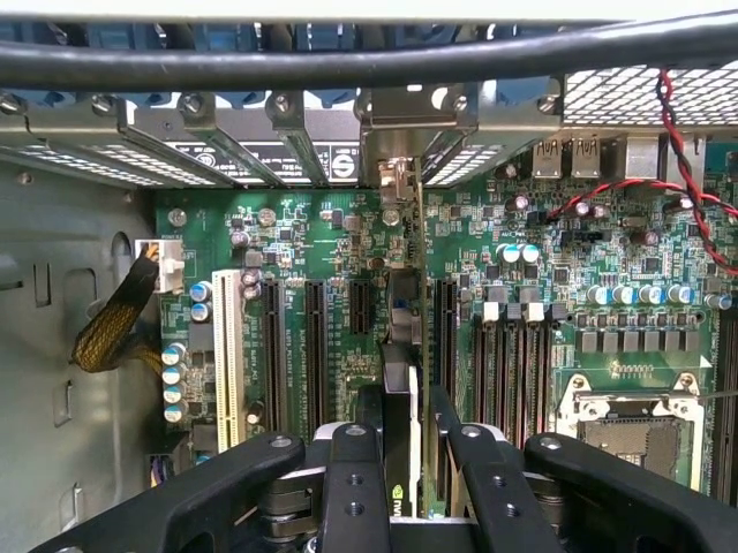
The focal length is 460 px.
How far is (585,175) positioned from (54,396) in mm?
227

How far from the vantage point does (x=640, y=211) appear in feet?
0.719

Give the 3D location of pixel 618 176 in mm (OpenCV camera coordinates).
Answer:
(108, -45, 194)

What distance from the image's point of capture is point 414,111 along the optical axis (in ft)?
0.343

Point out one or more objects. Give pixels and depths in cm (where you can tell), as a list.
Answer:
- gpu (401,379)
- motherboard (542,287): 22.0 cm

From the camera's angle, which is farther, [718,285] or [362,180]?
[718,285]

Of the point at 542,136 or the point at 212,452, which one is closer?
the point at 542,136

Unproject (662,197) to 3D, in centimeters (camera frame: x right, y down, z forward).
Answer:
(14.3, -4.1, 21.9)

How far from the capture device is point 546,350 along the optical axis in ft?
0.722

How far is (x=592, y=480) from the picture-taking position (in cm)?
9.1

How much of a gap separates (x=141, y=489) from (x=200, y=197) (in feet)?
0.456

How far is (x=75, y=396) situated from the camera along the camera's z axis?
16.4cm

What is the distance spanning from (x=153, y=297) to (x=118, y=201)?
4.7cm

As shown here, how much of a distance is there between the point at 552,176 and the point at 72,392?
21.2cm

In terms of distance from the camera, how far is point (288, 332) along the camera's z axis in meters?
0.218

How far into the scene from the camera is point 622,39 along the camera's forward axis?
0.066 metres

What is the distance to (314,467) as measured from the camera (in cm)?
10.0

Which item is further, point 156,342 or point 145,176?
point 156,342
